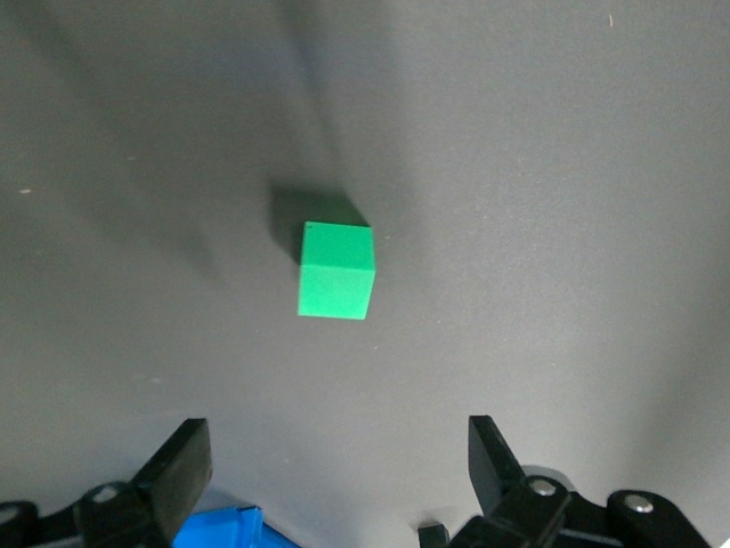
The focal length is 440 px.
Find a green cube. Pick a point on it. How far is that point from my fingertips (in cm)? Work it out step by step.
Where the fingertips would meet: pixel (340, 446), depth ~ 16.4 cm
Green cube: pixel (338, 251), depth ~ 21.7 cm
Ahead = object depth - fingertip depth = 21.7 - 16.4 = 5.3 cm
Right of the fingertips ~ -0.5 cm
Down from the fingertips ~ -7.6 cm
Distance = sqrt(ahead**2 + right**2 + down**2) = sqrt(5.3**2 + (-0.5)**2 + (-7.6)**2) = 9.3 cm
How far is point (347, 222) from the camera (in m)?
0.232
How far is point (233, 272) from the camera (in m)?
0.250
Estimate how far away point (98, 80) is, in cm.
17.6
